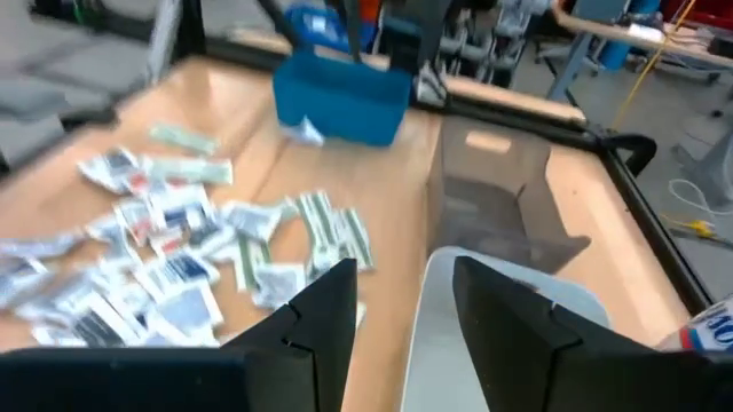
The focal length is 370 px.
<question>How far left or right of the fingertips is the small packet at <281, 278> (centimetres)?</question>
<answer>Left 9.0 cm</answer>
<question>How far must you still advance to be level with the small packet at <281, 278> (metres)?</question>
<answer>0.193 m</answer>
